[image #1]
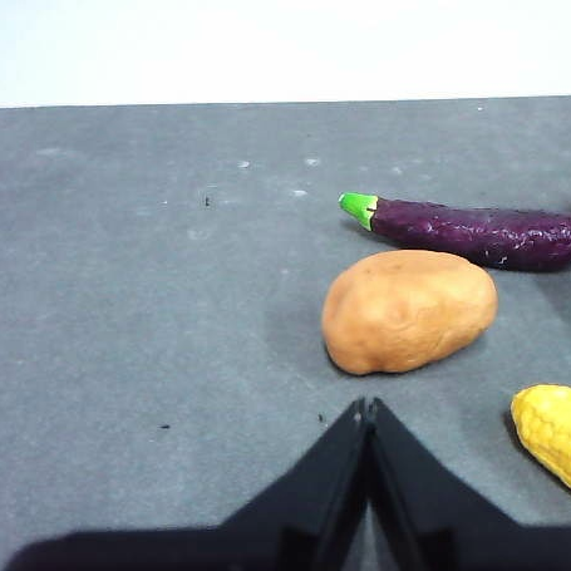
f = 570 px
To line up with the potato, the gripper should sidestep right.
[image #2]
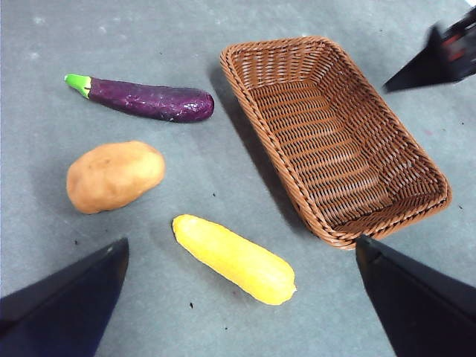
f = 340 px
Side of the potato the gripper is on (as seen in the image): right
